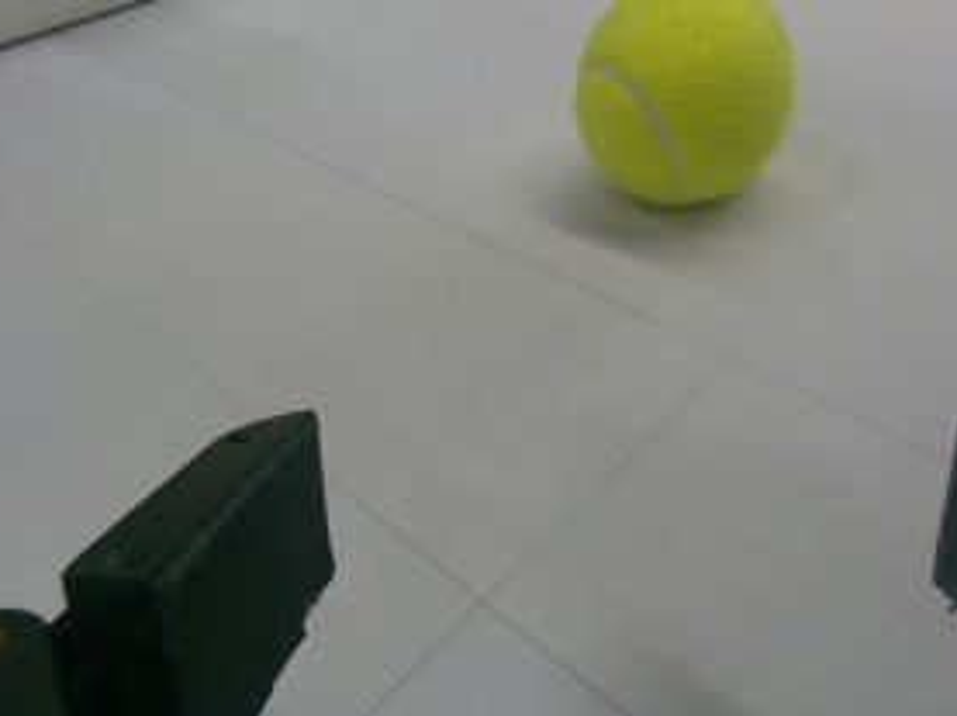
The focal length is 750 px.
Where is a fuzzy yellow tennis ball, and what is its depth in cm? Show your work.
Pixel: (682, 102)
Opposite edges: (575, 102), (792, 102)
Apparent size = 792 - 575 = 217 px
True size ≈ 6.3 cm
Distance from the camera = focal length × true size / apparent size = 750 × 6.3 / 217 = 21.8 cm
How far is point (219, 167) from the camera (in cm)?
28.3
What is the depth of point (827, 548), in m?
0.156
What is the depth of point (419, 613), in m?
0.150
